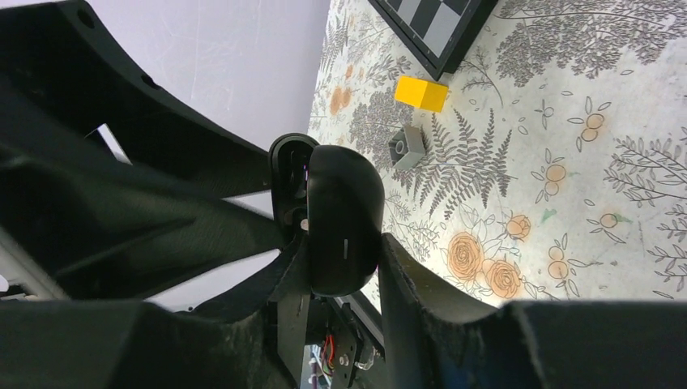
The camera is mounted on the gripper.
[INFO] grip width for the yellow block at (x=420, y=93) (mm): 24
